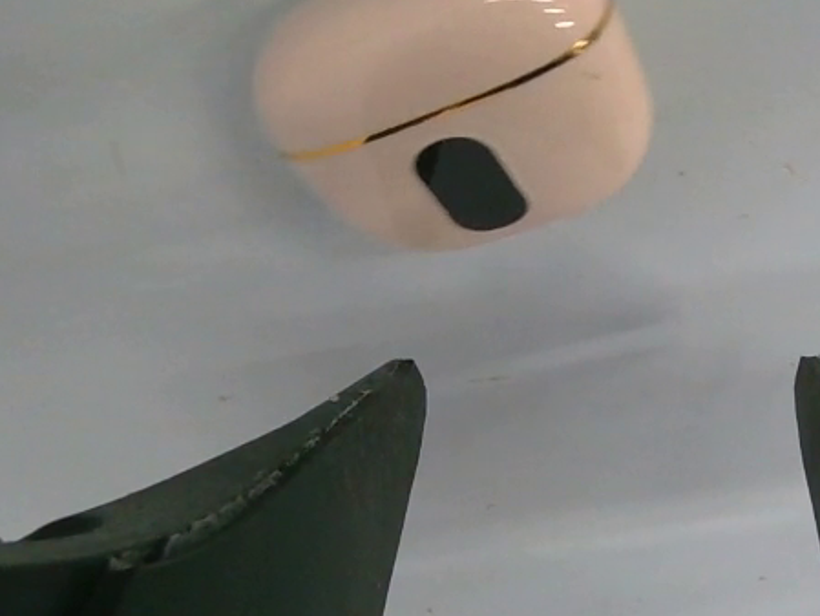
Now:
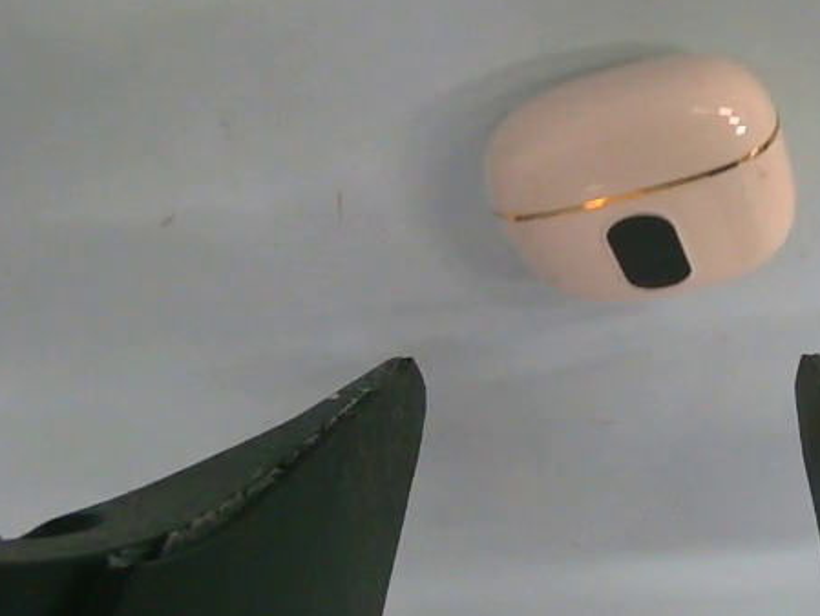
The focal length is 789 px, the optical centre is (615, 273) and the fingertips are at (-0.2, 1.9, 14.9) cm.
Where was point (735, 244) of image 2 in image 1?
[577, 166]
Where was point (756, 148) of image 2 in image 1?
[582, 42]
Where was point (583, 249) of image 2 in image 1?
[391, 189]
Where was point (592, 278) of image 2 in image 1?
[412, 224]
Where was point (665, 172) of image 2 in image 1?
[472, 83]
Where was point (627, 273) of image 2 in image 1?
[452, 213]
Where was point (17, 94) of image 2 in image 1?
out of view
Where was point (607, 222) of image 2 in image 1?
[411, 152]
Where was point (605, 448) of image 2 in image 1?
[499, 407]
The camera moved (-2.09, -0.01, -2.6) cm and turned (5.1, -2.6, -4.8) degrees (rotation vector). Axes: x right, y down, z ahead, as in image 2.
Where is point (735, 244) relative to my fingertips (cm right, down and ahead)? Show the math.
Same point in image 1: (577, 166)
Lens distortion: small
With the camera's turn undone = (577, 166) rotated by (-5.1, 2.6, 4.8) degrees = (619, 236)
Parallax in x = 619 − 735 = -116 px
Pixels from centre = 619 − 615 = 4 px
Depth = (focal length × move right − pixels from centre × move ahead) / parallax = (789 × (-2.09) − 4 × (-2.6)) / (-116) = (-1649.01 − (-10.4)) / (-116) = -1638.61 / (-116) = 14.1 cm
Right of the camera = (x − centre x) × depth / focal length = (735 − 615) × 14.1 / 789 = 2.1 cm
Down from the camera = (y − centre y) × depth / focal length = (244 − 273) × 14.1 / 789 = -0.5 cm
From the fingertips = (right, down, depth) − fingertips = (2.1, -0.5, 14.1) − (-0.2, 1.9, 14.9) = (2.3, -2.4, -0.8) cm
If I closed now, would that point be between the fingertips? no
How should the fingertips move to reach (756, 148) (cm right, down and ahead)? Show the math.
Same point in image 1: (582, 42)
Lens distortion: small
With the camera's turn undone = (582, 42) rotated by (-5.1, 2.6, 4.8) degrees = (634, 116)
Parallax in x = 634 − 756 = -122 px
Pixels from centre = 634 − 615 = 19 px
Depth = (focal length × move right − pixels from centre × move ahead) / parallax = (789 × (-2.09) − 19 × (-2.6)) / (-122) = (-1649.01 − (-49.4)) / (-122) = -1599.61 / (-122) = 13.1 cm
Right of the camera = (x − centre x) × depth / focal length = (756 − 615) × 13.1 / 789 = 2.3 cm
Down from the camera = (y − centre y) × depth / focal length = (148 − 273) × 13.1 / 789 = -2.1 cm
From the fingertips = (right, down, depth) − fingertips = (2.3, -2.1, 13.1) − (-0.2, 1.9, 14.9) = (2.5, -4.0, -1.8) cm
If I closed now, would that point be between the fingertips? no
